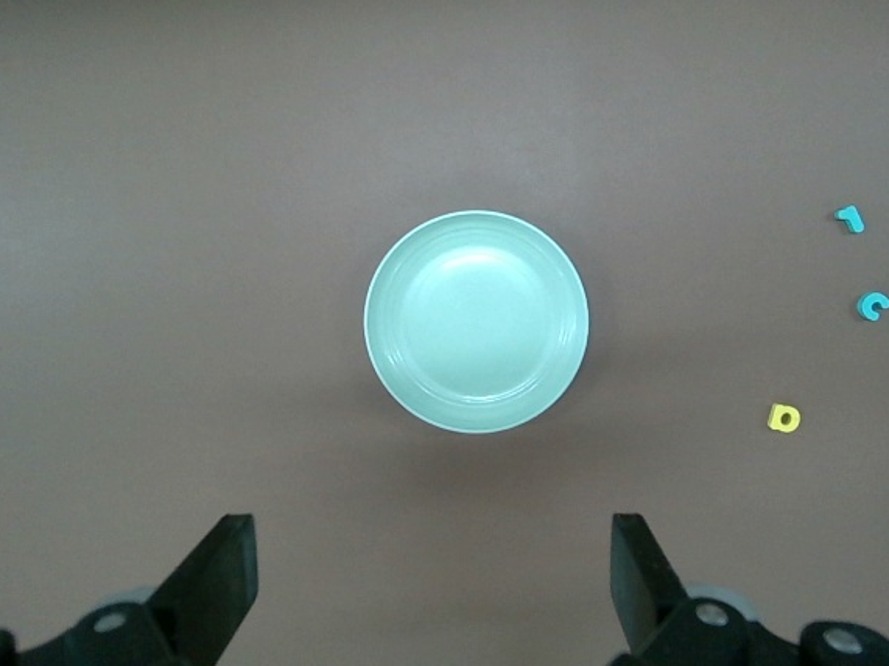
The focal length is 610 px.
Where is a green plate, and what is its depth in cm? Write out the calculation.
Pixel: (478, 322)
Opposite edges: (363, 322), (589, 322)
Apparent size = 589 - 363 = 226 px
True size ≈ 19.8 cm
Depth = focal length × true size / apparent size = 610 × 19.8 / 226 = 53.4 cm
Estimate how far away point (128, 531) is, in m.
0.583
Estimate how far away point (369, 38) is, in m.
0.537
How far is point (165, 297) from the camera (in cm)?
56.2
